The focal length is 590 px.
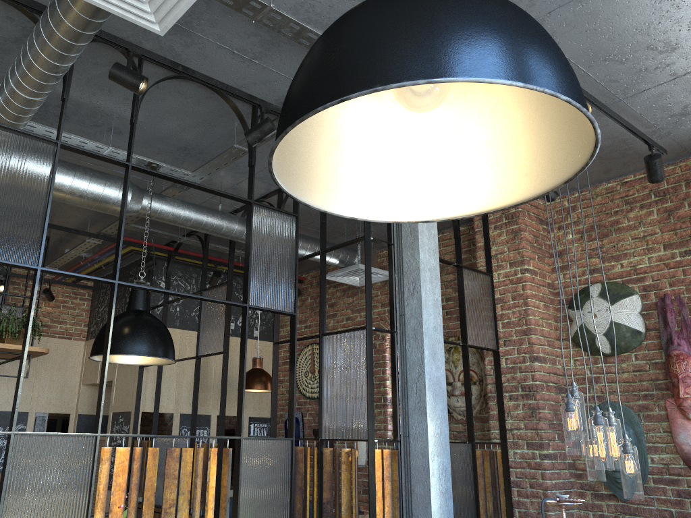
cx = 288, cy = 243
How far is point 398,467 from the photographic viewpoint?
3.55m

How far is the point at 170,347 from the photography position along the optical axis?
3.64 m

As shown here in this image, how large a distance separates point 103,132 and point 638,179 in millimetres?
3785

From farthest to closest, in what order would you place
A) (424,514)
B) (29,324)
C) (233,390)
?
(233,390), (424,514), (29,324)

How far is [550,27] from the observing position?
2846mm

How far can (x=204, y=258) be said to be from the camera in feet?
18.0

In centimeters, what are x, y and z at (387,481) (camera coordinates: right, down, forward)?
(58, 140, 350)

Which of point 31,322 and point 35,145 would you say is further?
point 35,145

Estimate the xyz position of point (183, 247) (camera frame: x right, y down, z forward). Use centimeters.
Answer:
(-112, 4, 631)

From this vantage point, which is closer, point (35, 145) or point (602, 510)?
point (35, 145)

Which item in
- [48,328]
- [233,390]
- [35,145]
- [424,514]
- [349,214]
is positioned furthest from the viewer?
[48,328]

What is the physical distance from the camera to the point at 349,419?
363cm

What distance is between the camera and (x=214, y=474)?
2.83 m

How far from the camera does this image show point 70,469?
2.42 m

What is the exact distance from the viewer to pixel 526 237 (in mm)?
4550

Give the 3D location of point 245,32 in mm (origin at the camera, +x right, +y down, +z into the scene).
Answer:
(-215, -1042, 2928)

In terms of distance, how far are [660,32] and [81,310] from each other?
6.71 m

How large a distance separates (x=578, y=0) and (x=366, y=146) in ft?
6.63

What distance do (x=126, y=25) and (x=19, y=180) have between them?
0.94 m

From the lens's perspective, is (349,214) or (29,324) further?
(29,324)

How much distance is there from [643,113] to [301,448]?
2.97 m

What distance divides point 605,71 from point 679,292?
5.64ft

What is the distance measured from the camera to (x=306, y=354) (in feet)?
22.1
